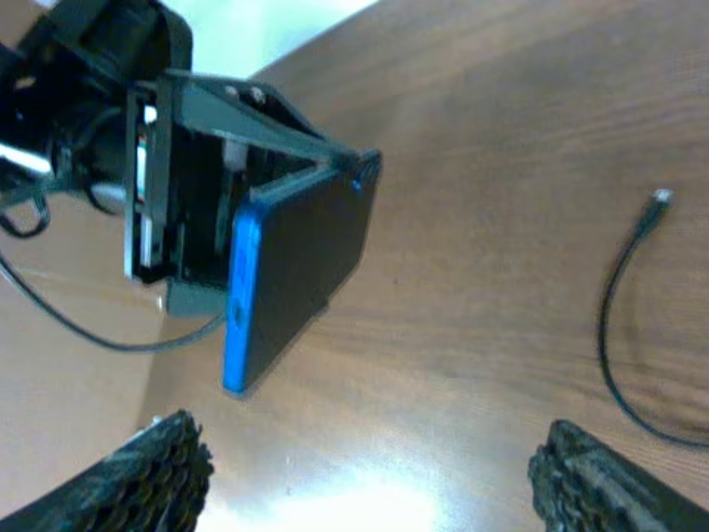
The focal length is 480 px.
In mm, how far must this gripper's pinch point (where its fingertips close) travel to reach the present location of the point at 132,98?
194

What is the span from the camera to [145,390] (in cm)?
84.4

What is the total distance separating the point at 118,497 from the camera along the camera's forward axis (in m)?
0.068

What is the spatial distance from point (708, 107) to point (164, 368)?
2.592ft

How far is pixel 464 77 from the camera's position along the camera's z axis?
0.436m

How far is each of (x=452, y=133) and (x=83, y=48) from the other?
28.9 centimetres

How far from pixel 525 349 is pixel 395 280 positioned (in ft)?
0.483

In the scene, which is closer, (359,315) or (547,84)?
(547,84)

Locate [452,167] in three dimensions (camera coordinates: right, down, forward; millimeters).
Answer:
(87, -86, 418)

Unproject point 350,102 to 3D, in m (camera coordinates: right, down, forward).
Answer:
(-0.004, -0.197, 0.577)

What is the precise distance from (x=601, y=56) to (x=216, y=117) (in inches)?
11.02

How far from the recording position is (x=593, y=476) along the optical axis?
0.239 ft

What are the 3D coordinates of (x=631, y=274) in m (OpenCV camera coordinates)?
(0.167, 0.005, 0.281)

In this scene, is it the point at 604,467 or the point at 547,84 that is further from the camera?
the point at 547,84

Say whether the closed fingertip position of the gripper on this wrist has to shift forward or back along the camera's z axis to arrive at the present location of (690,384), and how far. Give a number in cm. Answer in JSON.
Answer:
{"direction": "forward", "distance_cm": 14.8}

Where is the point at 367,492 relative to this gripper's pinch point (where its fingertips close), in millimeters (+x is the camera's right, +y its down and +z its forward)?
(7, 154, 303)

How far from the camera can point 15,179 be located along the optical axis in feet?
0.885

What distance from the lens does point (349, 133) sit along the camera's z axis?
1.846ft

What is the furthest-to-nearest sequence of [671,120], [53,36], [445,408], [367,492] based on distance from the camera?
[367,492] > [445,408] > [671,120] > [53,36]

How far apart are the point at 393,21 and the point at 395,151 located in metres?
0.179

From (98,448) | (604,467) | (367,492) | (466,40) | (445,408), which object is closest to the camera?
(604,467)

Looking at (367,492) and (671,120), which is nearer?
(671,120)

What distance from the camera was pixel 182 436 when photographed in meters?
0.088

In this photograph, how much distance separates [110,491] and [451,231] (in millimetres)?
358

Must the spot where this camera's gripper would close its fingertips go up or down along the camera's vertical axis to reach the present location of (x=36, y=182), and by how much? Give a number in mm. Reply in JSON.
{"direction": "up", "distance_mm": 80}

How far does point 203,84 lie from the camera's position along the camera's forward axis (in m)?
0.211

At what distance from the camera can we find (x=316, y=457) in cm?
45.9
